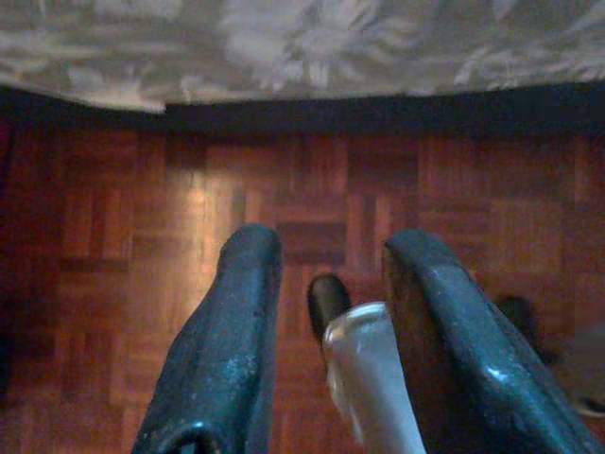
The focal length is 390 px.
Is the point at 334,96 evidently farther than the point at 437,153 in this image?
No

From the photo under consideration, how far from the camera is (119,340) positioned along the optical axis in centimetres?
65.1

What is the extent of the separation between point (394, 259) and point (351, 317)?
225 millimetres

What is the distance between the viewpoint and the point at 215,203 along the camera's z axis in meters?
0.653

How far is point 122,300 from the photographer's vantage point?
65.2cm

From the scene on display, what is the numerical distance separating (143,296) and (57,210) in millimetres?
215

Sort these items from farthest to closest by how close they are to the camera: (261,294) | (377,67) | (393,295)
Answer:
(377,67) → (393,295) → (261,294)

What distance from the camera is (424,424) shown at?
7.5cm

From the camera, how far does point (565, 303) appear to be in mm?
657

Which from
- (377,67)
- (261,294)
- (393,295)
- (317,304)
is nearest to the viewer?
(261,294)

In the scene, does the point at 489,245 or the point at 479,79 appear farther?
the point at 489,245

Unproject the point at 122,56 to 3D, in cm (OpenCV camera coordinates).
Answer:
(-17.8, -16.9, 36.7)

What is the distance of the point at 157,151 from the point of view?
653 millimetres

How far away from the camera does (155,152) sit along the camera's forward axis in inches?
25.71

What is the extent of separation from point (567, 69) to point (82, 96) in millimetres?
527

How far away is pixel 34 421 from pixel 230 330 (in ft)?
2.679

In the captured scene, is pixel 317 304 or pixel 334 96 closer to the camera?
pixel 334 96

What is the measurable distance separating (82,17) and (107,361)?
54.8 centimetres

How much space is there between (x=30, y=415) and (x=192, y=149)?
0.535 m

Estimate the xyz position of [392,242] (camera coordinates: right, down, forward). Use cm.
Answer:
(2.2, 0.3, 9.6)

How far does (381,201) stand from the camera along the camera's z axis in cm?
65.7

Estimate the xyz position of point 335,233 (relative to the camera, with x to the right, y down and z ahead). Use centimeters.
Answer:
(5.0, 0.5, 65.5)

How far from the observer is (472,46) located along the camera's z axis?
350mm
